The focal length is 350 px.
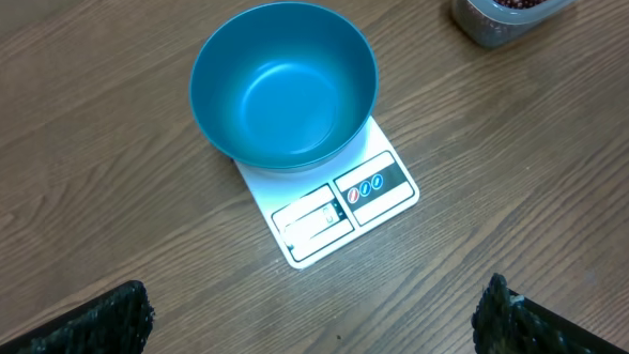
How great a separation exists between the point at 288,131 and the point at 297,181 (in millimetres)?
53

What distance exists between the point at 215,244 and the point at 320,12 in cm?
25.4

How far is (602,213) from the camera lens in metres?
0.349

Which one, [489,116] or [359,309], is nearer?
[359,309]

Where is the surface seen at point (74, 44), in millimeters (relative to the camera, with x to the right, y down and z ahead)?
(-318, -175, 462)

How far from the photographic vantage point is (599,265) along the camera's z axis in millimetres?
334

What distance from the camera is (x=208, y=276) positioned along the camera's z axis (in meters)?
0.356

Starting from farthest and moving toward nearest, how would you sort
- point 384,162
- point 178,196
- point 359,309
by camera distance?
1. point 178,196
2. point 384,162
3. point 359,309

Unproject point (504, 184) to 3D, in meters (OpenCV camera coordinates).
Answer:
(0.202, 0.008, 0.365)

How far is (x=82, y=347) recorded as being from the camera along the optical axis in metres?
0.071

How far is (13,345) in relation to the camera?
61 millimetres

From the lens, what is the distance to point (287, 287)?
348 millimetres

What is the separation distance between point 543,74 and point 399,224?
25.2 centimetres

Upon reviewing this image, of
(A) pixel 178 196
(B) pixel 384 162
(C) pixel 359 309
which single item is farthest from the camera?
(A) pixel 178 196

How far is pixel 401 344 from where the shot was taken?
325 millimetres

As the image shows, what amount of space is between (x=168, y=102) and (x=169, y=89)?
0.018m

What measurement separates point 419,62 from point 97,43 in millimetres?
417

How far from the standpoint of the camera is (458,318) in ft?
1.078

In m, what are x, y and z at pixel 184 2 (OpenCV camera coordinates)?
(-0.176, -0.235, 0.471)

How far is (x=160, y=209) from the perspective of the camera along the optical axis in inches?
15.05

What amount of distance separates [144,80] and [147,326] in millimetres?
412

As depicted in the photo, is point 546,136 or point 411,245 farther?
point 546,136

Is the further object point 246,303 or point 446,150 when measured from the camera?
point 446,150
